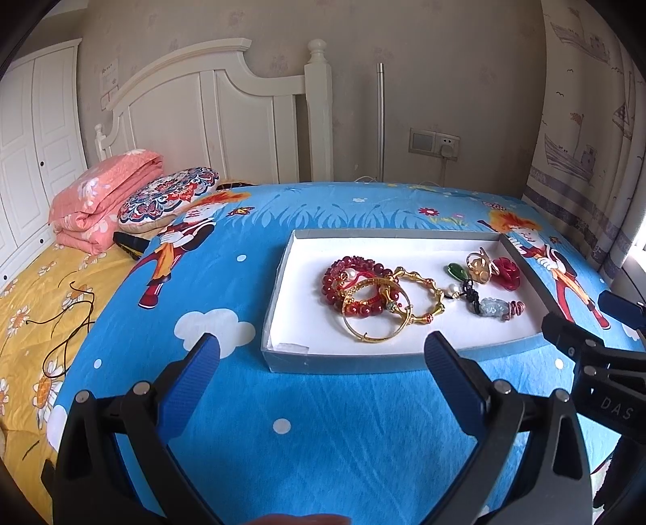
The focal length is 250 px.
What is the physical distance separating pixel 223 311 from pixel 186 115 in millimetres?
997

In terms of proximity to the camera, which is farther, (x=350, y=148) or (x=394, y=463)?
(x=350, y=148)

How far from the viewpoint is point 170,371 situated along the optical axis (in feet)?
0.242

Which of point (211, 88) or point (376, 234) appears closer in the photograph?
point (376, 234)

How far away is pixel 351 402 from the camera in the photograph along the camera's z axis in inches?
6.39

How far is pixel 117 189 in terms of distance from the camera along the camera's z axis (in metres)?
0.724

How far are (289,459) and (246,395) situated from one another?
0.061 meters

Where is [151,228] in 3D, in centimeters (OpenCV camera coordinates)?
(-48.4, -10.7, 58.1)

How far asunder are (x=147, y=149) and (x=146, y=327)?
119.4 cm

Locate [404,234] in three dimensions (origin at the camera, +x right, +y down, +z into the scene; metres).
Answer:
(0.101, -0.038, 0.294)

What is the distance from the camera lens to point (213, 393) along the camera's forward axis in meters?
0.166

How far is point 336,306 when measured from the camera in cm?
22.7

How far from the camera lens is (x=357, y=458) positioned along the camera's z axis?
127mm

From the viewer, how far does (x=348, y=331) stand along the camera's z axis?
0.212 m

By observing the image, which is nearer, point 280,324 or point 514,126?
point 280,324

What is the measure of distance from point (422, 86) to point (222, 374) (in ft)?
2.897

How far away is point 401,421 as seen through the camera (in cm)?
14.6

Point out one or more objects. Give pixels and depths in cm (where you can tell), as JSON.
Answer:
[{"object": "green pendant", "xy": [456, 271], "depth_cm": 25.9}, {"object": "patterned pillow", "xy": [166, 198], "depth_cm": 57.9}, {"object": "folded pink quilt", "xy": [105, 198]}, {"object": "dark cord", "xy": [66, 343]}, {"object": "shallow grey tray", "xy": [339, 364], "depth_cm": 16.8}, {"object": "black cord", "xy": [470, 294]}]
